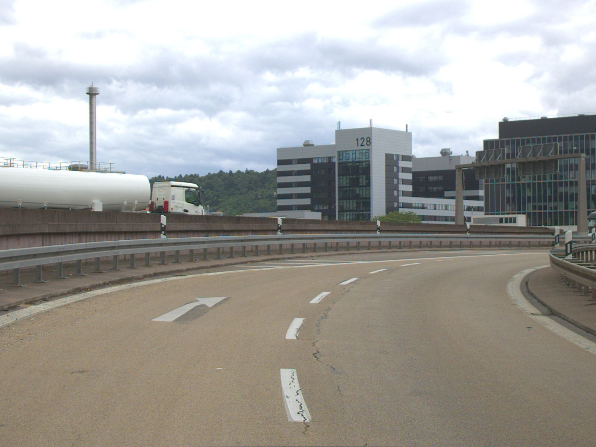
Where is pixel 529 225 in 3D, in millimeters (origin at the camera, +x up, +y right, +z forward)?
(-108, 13814, 76085)

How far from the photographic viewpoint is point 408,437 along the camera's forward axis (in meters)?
8.79

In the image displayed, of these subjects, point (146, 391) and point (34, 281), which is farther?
point (34, 281)

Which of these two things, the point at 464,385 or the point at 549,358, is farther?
the point at 549,358

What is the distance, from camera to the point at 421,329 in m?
17.5

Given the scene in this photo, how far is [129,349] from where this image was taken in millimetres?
13549

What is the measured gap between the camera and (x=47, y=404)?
974 cm

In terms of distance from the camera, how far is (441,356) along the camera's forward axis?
14.2m

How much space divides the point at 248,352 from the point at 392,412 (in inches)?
158

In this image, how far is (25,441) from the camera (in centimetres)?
822

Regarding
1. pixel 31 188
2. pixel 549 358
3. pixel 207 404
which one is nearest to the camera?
pixel 207 404

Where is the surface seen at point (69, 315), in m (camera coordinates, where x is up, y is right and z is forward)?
(-1.22, -3.07, 17.10)

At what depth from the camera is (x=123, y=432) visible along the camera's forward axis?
28.5ft

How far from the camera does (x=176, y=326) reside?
1626 centimetres

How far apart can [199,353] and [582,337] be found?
6.11 m

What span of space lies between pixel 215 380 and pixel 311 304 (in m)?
9.59

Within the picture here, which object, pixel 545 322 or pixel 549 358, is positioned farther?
pixel 545 322

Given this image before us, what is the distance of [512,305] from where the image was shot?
22.9 metres

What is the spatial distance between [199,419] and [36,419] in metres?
1.17

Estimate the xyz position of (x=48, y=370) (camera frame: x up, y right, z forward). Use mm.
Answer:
(-1333, -2287, 11678)

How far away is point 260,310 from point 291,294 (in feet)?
13.1

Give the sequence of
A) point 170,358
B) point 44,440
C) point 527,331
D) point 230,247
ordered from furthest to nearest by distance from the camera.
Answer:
point 230,247
point 527,331
point 170,358
point 44,440

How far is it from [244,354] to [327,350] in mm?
1141
